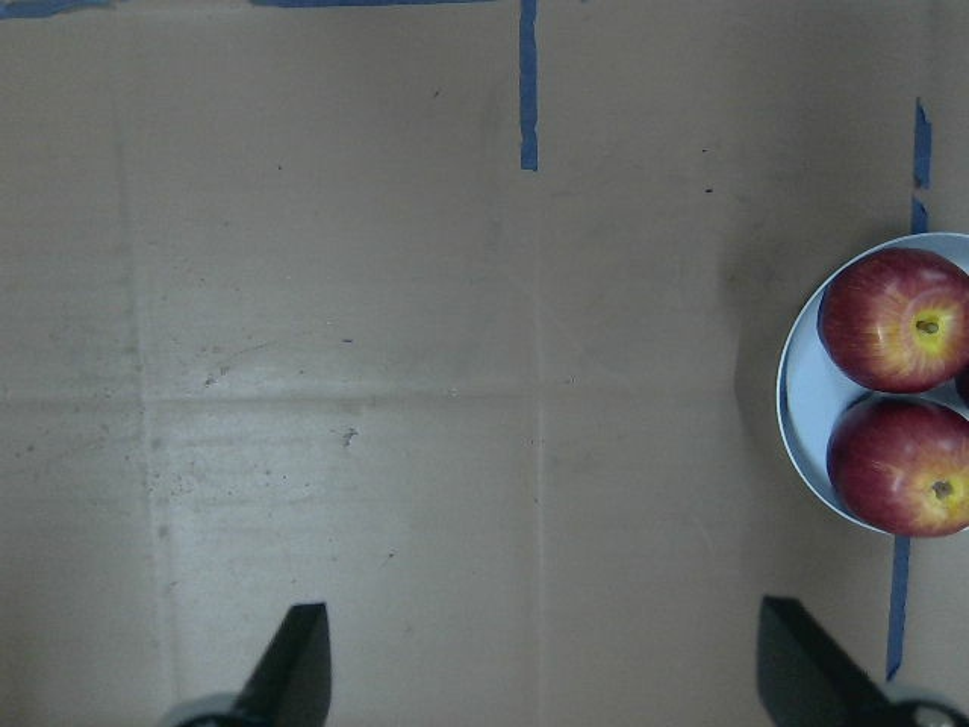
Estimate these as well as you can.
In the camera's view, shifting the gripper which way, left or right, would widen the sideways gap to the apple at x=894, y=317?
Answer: Left
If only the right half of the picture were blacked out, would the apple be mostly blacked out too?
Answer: Yes
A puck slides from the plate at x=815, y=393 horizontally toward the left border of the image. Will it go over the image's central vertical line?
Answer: Yes
